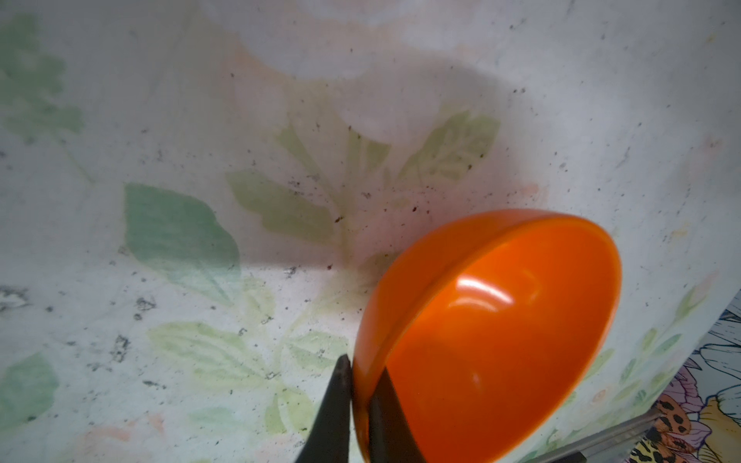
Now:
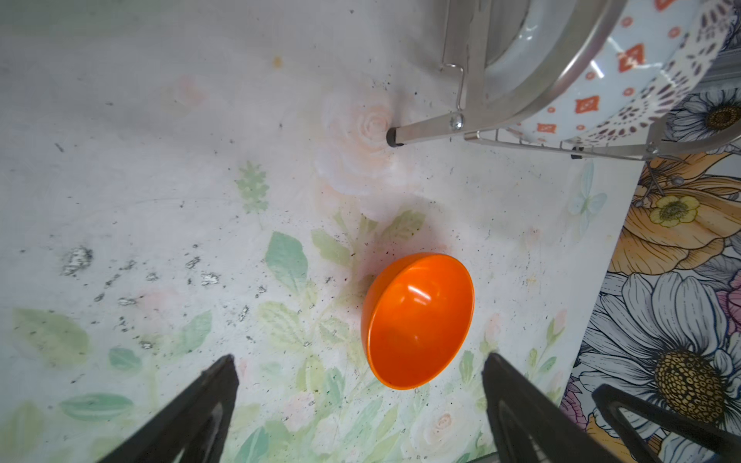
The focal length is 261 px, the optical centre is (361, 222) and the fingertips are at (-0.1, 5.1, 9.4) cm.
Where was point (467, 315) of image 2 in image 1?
[600, 327]
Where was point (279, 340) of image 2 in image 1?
[216, 378]
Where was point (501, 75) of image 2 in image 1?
out of view
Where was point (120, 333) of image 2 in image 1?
out of view
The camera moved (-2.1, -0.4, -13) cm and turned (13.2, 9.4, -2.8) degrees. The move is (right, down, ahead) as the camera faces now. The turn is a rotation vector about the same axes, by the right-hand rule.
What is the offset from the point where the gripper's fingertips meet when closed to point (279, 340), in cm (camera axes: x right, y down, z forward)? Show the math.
Match in image 1: (216, 378)
Lens distortion: small
With the camera's turn undone = (216, 378) rotated by (-13.2, -9.4, 2.8) degrees = (101, 494)
Disparity in x = 101 - 279 = -178 px
Pixels from centre = 101 - 361 = -260 px
Depth = (focal length × move right - pixels from centre × move ahead) / disparity = (261 × (-2.1) - (-260) × (-13)) / (-178) = (-548.1 - 3380) / (-178) = -3928.1 / (-178) = 22.1 cm
Right of the camera ≈ -6.9 cm
Down from the camera ≈ 9.4 cm
Offset = (right, down, depth) - fingertips = (-6.9, 9.4, 22.1) - (-0.1, 5.1, 9.4) = (-6.8, 4.3, 12.7) cm
Between the fingers? no
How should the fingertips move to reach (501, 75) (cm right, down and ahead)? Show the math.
Match in image 1: out of view, so can't triangulate
Estimated depth ≈ 14.4 cm
Right of the camera ≈ 7.8 cm
Down from the camera ≈ -7.6 cm
Offset = (right, down, depth) - fingertips = (7.8, -7.6, 14.4) - (-0.1, 5.1, 9.4) = (7.9, -12.7, 5.0) cm
Between the fingers? no
